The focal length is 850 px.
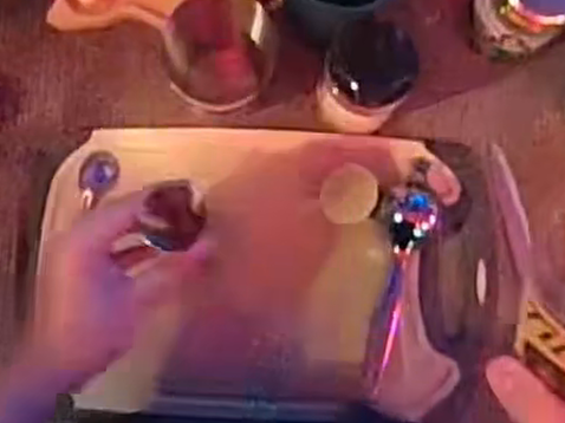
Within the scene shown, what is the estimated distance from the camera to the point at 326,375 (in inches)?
27.23

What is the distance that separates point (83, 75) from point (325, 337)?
0.318 meters

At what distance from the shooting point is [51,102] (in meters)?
0.756

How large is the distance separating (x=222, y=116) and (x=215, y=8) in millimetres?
131

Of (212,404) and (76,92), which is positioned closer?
(212,404)

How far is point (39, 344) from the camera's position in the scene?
573 millimetres

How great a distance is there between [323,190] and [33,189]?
0.262 m

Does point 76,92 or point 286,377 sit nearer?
point 286,377

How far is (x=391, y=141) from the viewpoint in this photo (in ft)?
2.427

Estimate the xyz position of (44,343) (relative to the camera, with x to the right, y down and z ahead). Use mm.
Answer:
(-160, 88, 574)

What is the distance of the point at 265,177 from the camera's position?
2.264 feet

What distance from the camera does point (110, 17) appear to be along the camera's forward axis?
0.746m

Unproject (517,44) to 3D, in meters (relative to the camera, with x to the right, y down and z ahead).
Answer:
(0.188, -0.134, 0.685)

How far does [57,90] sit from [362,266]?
0.313 meters

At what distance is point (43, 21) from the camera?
750mm

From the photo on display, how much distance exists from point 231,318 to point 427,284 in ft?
0.554

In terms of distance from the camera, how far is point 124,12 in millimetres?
751

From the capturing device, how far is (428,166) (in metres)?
0.734

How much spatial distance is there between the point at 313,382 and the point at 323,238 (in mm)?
115

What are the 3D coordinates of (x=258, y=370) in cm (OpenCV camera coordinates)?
(-2.0, 12.5, 68.5)
